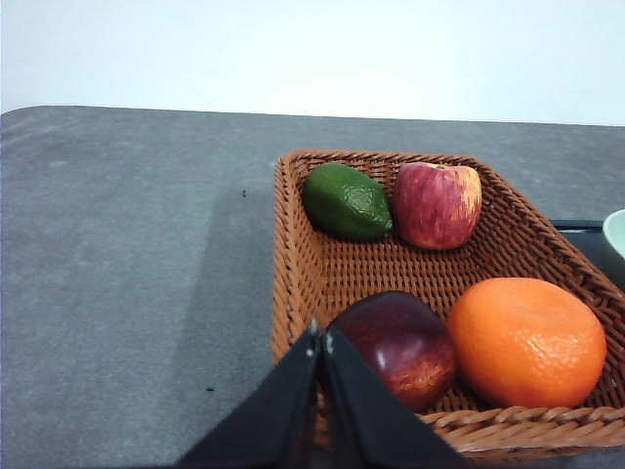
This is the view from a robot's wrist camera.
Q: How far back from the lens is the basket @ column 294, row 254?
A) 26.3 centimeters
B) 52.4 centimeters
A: A
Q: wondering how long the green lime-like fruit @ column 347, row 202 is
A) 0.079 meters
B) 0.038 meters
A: A
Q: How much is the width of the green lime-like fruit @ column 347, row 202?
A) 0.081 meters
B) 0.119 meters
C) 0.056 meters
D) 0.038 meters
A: C
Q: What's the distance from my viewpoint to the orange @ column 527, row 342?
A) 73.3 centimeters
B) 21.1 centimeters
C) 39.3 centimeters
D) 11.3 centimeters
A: B
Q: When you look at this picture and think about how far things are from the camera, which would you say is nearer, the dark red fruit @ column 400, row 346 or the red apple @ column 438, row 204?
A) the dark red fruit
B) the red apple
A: A
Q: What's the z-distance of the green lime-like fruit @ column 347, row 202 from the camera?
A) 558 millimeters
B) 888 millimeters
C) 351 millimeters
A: C
